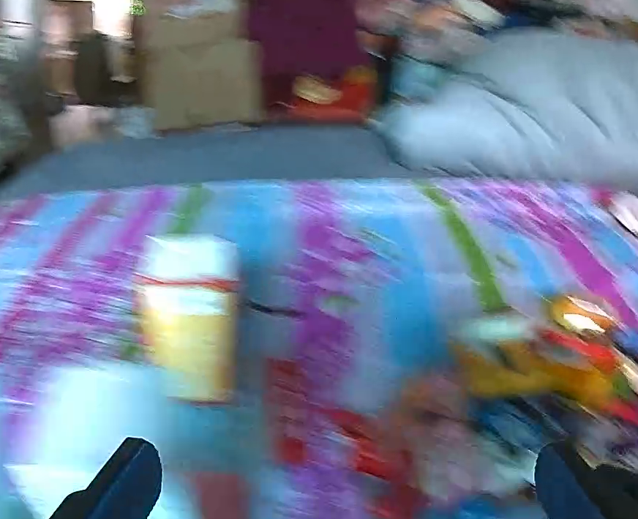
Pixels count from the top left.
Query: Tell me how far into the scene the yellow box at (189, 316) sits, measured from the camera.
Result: 35.6 cm.
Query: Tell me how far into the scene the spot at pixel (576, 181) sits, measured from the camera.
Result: 89.7 cm.
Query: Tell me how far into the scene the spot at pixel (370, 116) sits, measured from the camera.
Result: 172.0 cm.
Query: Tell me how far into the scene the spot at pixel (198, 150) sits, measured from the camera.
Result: 110.5 cm.
